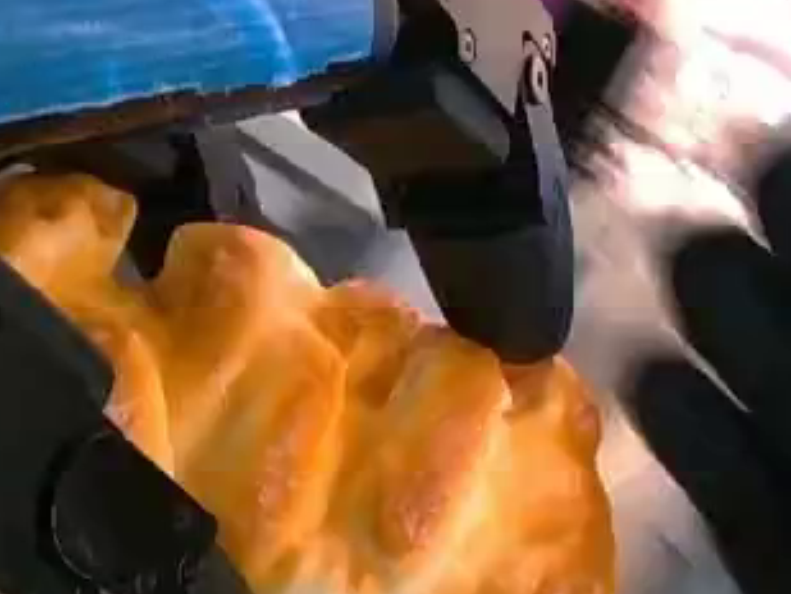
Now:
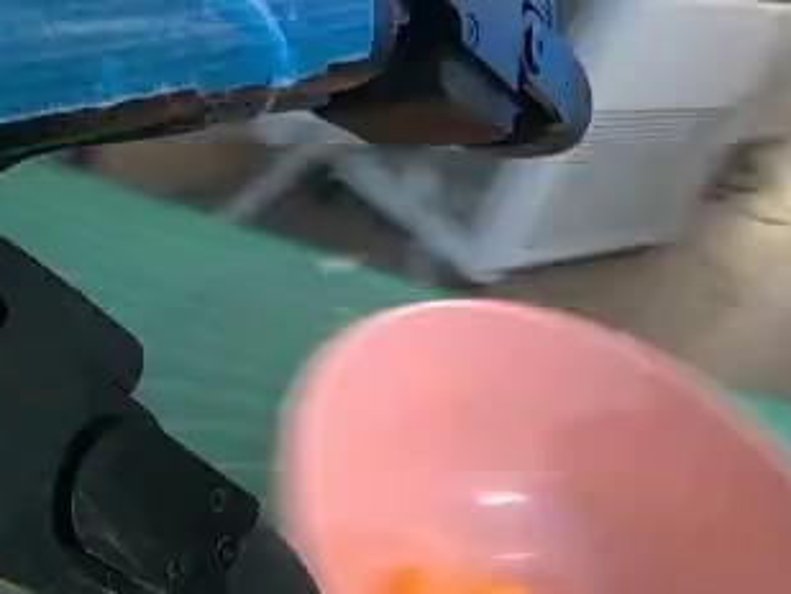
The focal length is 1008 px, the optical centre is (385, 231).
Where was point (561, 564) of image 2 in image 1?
out of view
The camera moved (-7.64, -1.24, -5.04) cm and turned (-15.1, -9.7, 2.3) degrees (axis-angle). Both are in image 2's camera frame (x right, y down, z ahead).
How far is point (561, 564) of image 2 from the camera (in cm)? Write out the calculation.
Match in image 1: out of view, so can't triangulate
Estimated depth: about 36.8 cm
